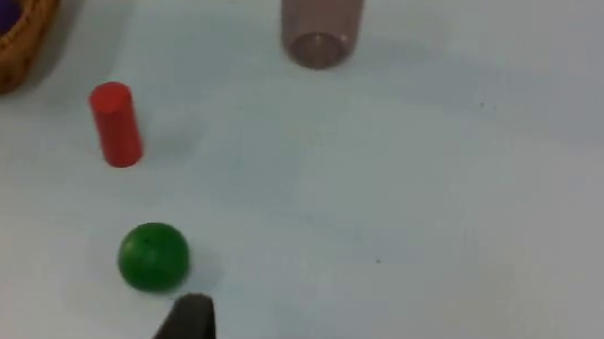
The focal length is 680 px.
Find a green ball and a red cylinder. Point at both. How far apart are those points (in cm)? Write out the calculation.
Green ball: at (154, 256), depth ≈ 40.7 cm
Red cylinder: at (112, 100), depth ≈ 46.0 cm
Difference across the image ≈ 10.4 cm
Depth difference = 46.0 − 40.7 = 5.3 cm
Distance = √(difference across the image² + depth difference²) = √(10.4² + 5.3²) = 11.7 cm
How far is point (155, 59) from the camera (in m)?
0.574
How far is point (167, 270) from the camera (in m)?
0.410
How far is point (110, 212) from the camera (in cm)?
47.3
